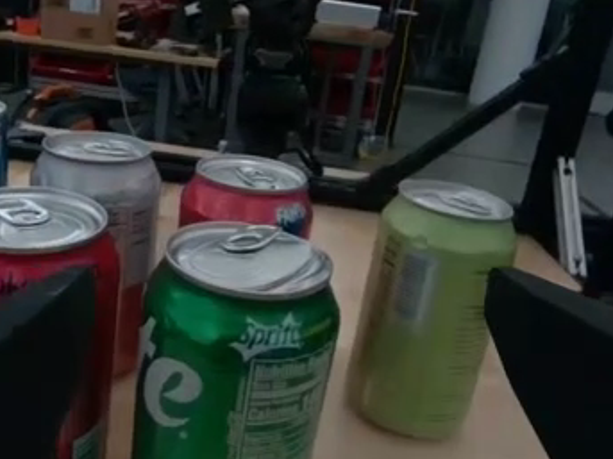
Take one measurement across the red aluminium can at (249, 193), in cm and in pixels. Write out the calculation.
True span ≈ 5.9 cm
Edges: (185, 188), (307, 199)
Span in the image = √((307 - 185)² + (199 - 188)²) = 122 px
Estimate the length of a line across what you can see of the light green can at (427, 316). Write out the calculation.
True span ≈ 13.5 cm
Edges: (398, 432), (460, 185)
Span in the image = √((460 - 398)² + (432 - 185)²) = 255 px
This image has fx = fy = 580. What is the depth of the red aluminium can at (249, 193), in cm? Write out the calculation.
Depth = focal length · true span / span in the image = 580 · 5.9 / 122 = 28.0 cm
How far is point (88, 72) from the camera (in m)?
3.25
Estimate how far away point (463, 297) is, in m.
0.28
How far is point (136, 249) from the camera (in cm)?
29.1
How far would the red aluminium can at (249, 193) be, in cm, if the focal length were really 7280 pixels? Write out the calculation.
Depth = focal length · true span / span in the image = 7280 · 5.9 / 122 = 352.1 cm
